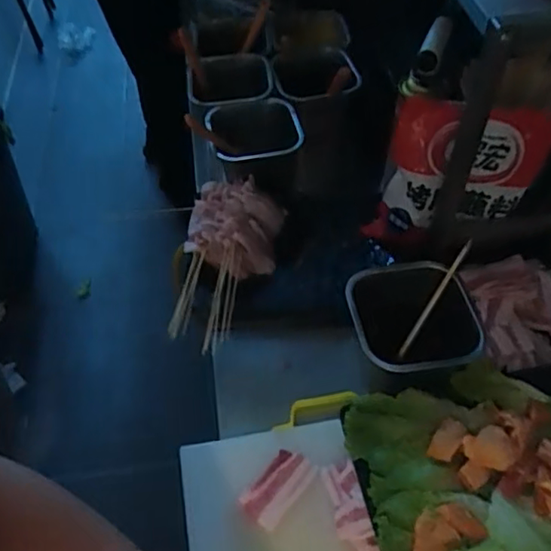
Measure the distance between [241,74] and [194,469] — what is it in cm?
65.5

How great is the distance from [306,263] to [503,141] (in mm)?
280

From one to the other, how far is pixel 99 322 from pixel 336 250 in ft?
3.52

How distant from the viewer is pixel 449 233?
0.77m

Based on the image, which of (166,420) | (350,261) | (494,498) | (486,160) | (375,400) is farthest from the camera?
(166,420)

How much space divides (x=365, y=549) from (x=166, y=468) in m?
0.88

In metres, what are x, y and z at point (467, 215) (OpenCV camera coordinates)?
(0.238, -0.075, 0.754)

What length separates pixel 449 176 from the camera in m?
0.70

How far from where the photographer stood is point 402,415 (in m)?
0.62

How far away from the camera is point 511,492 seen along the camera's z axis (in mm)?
576

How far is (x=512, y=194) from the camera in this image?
73.3 centimetres

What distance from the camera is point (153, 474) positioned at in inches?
53.74

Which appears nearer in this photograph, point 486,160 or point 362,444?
point 362,444

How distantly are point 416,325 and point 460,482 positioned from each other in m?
0.18

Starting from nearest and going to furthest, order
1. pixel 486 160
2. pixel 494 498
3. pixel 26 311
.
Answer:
pixel 494 498
pixel 486 160
pixel 26 311

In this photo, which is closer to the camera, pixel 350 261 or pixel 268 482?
pixel 268 482

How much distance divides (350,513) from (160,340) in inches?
46.03

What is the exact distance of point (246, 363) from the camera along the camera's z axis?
73.6cm

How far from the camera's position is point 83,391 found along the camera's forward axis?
1530 mm

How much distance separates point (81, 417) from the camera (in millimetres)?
1471

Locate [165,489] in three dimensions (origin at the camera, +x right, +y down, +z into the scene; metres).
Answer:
(-0.247, 0.478, 1.351)

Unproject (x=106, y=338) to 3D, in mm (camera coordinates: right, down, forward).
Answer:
(-474, 175, 1665)

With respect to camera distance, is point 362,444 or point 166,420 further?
point 166,420
